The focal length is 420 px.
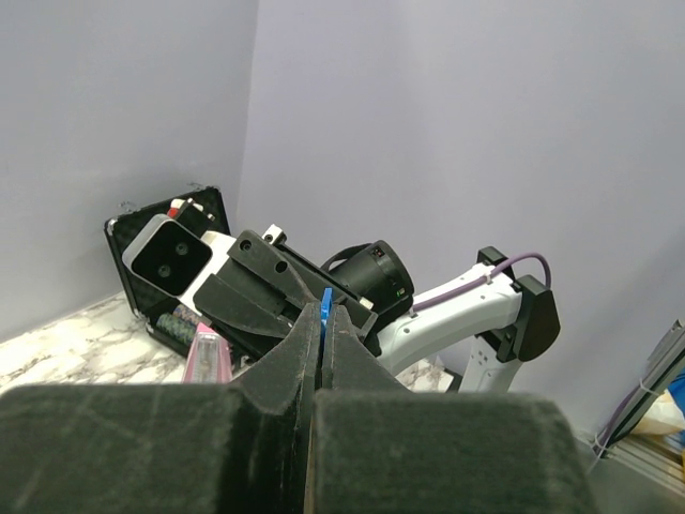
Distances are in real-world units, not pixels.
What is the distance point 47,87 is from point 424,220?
0.720 m

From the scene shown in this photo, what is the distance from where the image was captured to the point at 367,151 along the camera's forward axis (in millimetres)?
930

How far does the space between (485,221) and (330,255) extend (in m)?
0.404

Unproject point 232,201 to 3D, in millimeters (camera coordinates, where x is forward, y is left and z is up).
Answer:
(1157, 311, 166)

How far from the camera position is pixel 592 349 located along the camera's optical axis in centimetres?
83.0

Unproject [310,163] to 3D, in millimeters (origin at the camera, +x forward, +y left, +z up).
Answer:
(1015, 83, 239)

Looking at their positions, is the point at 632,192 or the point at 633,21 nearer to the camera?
the point at 633,21

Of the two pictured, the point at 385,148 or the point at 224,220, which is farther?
the point at 224,220

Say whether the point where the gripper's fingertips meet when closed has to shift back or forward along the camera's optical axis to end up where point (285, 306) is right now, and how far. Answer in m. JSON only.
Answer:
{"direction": "forward", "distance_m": 0.107}

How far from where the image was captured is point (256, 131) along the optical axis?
106.3cm

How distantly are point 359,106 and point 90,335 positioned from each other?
28.42 inches

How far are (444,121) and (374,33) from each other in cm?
22.6

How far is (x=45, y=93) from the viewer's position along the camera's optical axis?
65.9 centimetres

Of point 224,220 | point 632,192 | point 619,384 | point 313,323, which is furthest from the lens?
point 224,220

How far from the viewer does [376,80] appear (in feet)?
2.835

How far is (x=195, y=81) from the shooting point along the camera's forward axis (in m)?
0.885

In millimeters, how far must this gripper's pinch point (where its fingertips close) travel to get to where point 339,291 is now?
120

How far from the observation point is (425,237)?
3.056 feet

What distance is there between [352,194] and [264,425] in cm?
96.0

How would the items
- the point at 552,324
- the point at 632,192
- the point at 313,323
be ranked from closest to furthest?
the point at 313,323
the point at 552,324
the point at 632,192

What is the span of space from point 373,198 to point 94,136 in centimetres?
56.5

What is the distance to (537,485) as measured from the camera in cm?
2.9

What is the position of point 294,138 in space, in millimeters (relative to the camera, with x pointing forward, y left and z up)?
(1013, 122, 298)

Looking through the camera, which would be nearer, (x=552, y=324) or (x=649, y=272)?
(x=552, y=324)

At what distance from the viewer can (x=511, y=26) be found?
71.0 centimetres

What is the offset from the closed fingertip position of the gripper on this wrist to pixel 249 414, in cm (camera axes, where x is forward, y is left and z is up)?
(-10.7, 0.3, 0.3)

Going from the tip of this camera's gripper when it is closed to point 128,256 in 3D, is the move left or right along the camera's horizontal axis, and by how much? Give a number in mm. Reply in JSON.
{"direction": "left", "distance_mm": 133}
